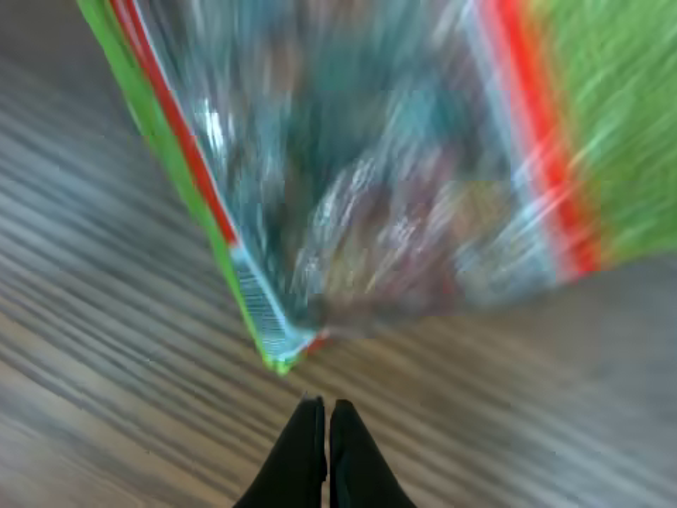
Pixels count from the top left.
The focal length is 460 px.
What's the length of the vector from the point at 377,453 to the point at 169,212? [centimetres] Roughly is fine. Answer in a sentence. The Euclidean distance from the point at 377,453 to the point at 169,212 measures 11 centimetres.
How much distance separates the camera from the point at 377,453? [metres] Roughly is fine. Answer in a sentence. From the lens, the point at 377,453 is about 0.07 metres away.
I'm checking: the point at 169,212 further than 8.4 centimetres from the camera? yes
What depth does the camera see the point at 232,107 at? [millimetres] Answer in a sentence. Measured from the camera, the point at 232,107 is 124 millimetres away.
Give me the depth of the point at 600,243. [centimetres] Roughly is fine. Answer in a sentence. The point at 600,243 lies at roughly 12 centimetres from the camera.
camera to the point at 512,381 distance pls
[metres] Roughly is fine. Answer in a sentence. The distance between the lens and the point at 512,381 is 0.14 metres.
